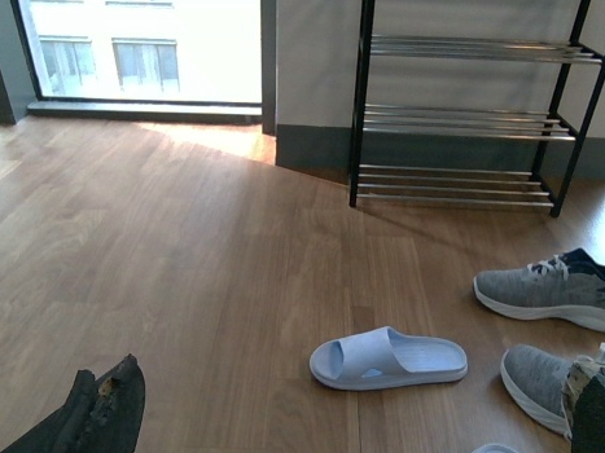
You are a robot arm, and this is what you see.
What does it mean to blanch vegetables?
Boil briefly, then chill quickly
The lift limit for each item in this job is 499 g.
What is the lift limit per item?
The lift limit is 499 g per item.
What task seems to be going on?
The robot seems to be tidying footwear, probably onto the rack.
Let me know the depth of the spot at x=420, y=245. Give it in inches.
About 42.6 inches.
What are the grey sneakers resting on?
The wooden floor
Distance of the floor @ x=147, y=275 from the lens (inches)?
Estimated at 39.1 inches.
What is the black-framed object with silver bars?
An empty three-tier rack
